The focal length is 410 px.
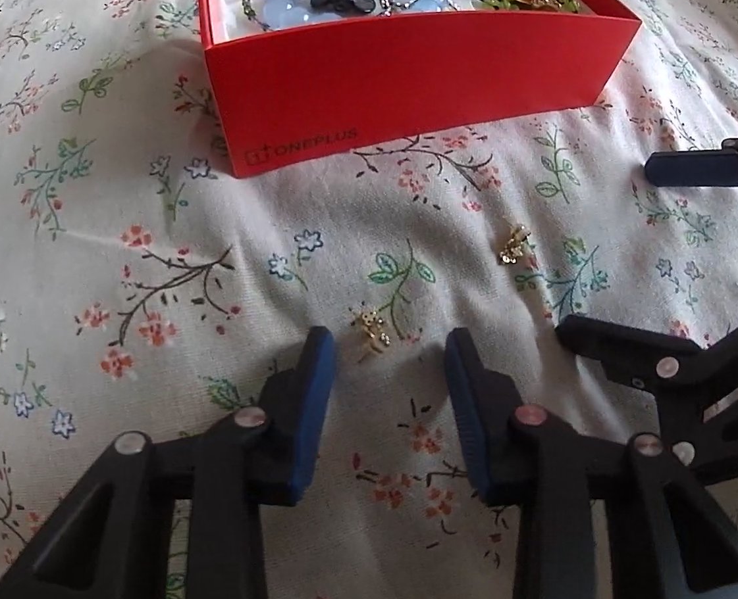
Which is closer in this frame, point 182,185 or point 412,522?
point 412,522

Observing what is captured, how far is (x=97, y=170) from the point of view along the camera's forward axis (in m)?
0.126

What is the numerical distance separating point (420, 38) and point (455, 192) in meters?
0.057

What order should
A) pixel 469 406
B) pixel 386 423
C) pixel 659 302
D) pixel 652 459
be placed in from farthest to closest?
1. pixel 659 302
2. pixel 386 423
3. pixel 469 406
4. pixel 652 459

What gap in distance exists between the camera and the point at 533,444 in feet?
0.242

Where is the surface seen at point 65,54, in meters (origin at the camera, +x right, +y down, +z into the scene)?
(-0.174, -0.126, 0.146)

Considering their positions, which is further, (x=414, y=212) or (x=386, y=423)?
(x=414, y=212)

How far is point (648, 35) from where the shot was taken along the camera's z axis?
19.3 cm

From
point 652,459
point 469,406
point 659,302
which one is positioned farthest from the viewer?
point 659,302

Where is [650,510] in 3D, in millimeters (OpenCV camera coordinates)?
(47, 39, 51)

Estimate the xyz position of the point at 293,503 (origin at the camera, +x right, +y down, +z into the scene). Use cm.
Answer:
(-1.5, 4.1, 7.1)

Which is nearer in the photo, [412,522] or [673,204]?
[412,522]

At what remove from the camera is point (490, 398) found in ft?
0.294

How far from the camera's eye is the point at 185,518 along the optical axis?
97 mm

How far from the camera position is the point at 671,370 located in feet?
0.296

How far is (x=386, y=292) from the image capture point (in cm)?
12.9

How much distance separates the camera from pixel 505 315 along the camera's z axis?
12.9 cm

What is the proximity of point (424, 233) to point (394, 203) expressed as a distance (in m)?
0.015

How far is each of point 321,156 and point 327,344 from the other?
7.1 centimetres

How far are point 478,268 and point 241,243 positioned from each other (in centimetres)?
7.9

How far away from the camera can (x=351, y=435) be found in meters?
0.113

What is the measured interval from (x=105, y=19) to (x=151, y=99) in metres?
0.100
